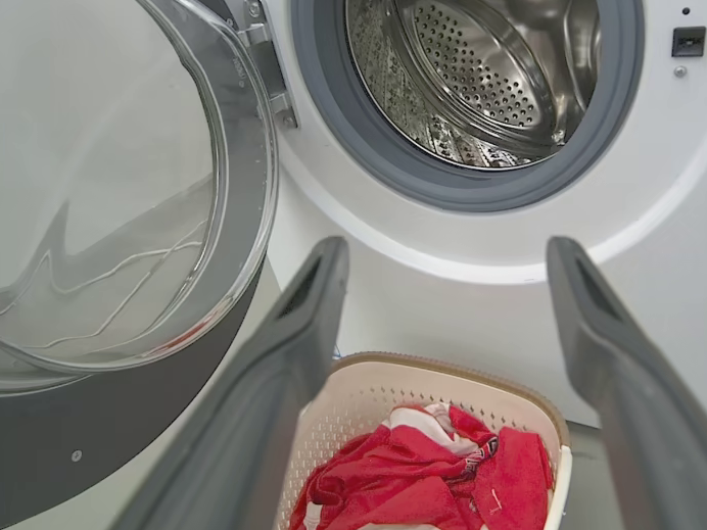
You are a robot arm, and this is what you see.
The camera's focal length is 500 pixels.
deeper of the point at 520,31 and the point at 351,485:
point at 520,31
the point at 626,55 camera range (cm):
35
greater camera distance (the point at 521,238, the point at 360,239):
point at 360,239
